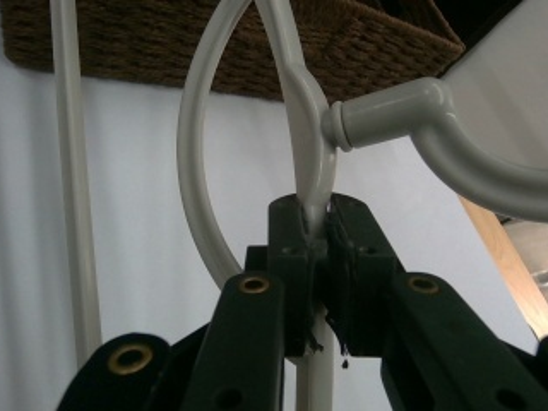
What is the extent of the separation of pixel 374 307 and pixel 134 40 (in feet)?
0.859

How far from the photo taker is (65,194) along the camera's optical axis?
0.227 m

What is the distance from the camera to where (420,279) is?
0.237ft

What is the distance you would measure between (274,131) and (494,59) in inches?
70.66

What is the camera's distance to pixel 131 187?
258 mm

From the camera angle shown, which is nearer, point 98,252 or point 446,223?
point 98,252

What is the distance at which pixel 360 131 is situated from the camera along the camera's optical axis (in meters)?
0.090

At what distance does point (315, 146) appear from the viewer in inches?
3.60

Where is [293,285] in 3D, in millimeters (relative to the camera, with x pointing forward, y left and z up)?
(75, -4, -16)

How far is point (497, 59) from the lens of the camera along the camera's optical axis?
167.9cm

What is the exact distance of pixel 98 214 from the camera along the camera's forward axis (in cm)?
23.9

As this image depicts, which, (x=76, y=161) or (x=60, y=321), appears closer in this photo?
(x=60, y=321)

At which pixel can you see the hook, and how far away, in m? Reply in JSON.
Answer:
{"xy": [519, 180], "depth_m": 0.082}

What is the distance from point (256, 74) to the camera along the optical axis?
32.8 centimetres

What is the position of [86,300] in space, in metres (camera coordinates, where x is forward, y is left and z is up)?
(0.201, 0.100, -0.051)

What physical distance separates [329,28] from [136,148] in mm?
181

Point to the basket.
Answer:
(264, 52)

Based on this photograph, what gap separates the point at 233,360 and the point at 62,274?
0.649 ft
